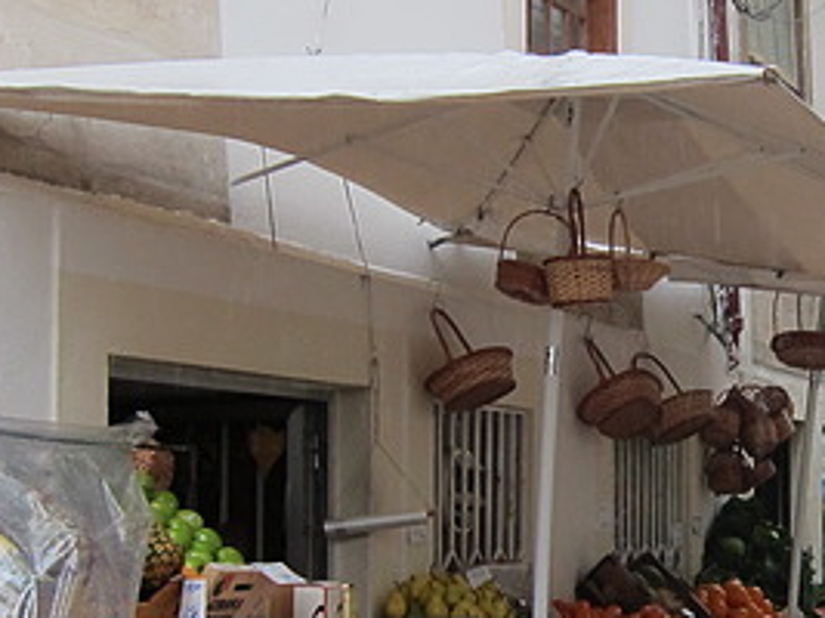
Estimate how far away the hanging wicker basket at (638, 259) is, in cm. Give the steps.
Edge pixels: (612, 210), (666, 279)
True size ≈ 30.8 cm
Size in the image = √((666 - 612)² + (279 - 210)²) = 88 px
Focal length ≈ 1900 px
Distance from the camera = focal length × true size / size in the image = 1900 × 30.8 / 88 = 665.0 cm
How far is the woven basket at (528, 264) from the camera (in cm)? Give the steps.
Edge pixels: (542, 208), (517, 302)
True size ≈ 32.6 cm
Size in the image = √((542 - 517)² + (302 - 208)²) = 97 px
Distance from the camera = focal length × true size / size in the image = 1900 × 32.6 / 97 = 638.6 cm
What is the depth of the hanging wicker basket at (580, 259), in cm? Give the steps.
Edge pixels: (576, 188), (589, 308)
True size ≈ 39.1 cm
Size in the image = √((589 - 576)² + (308 - 188)²) = 121 px
Distance from the camera = focal length × true size / size in the image = 1900 × 39.1 / 121 = 614.0 cm
